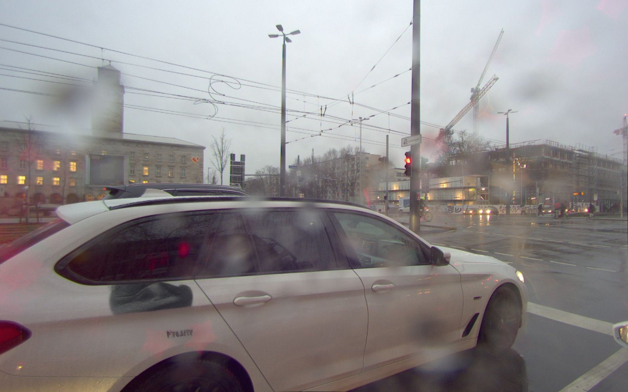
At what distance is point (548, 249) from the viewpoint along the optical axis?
9349 millimetres

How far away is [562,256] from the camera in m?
8.13

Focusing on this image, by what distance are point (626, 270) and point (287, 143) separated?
1924 cm

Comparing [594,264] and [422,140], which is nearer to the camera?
[594,264]

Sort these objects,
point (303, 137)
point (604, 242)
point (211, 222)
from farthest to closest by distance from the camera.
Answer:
point (303, 137), point (604, 242), point (211, 222)

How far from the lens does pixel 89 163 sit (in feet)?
150

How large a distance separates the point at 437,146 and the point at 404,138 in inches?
58.9

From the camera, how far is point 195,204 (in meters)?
1.97

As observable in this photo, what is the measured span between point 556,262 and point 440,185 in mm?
76658

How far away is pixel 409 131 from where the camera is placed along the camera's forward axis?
48.2 feet

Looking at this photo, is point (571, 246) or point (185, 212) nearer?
point (185, 212)

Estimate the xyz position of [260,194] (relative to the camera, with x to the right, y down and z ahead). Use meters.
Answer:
(-0.45, -0.03, 2.58)

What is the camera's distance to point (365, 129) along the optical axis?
15.0 meters

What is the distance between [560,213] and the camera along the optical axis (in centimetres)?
3401

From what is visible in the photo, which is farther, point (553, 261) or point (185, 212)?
point (553, 261)

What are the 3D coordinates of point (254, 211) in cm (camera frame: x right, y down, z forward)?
(-41, 8, 212)

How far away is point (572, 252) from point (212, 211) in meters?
10.6

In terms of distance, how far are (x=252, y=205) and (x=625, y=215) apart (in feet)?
139

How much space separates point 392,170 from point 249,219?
45.0 ft

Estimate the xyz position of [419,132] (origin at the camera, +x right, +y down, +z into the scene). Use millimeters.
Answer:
(4586, -2795, 14273)

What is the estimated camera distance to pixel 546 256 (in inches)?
325

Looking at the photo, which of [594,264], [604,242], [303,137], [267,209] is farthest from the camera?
[303,137]

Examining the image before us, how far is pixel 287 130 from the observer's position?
22824mm
